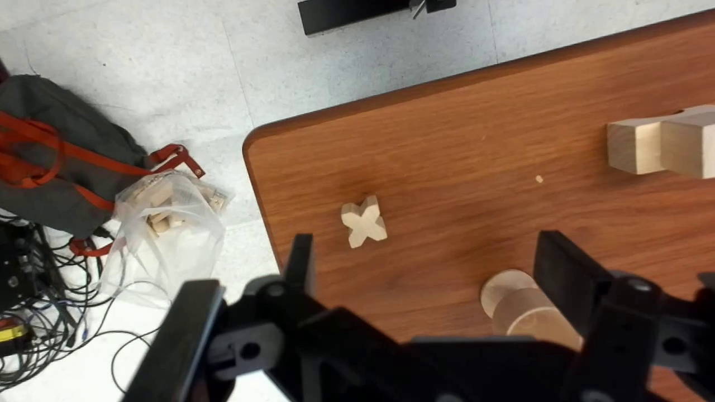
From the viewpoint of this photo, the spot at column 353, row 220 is 25.0 cm away.
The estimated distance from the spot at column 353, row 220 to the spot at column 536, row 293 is 12.1 cm.
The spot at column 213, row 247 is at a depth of 85.0 cm.
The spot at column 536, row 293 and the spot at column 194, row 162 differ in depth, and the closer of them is the spot at column 536, row 293.
